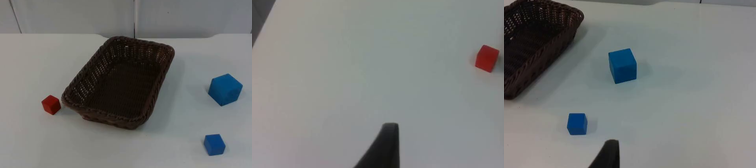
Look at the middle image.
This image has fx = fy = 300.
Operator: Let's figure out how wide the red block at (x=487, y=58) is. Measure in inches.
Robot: 1.3
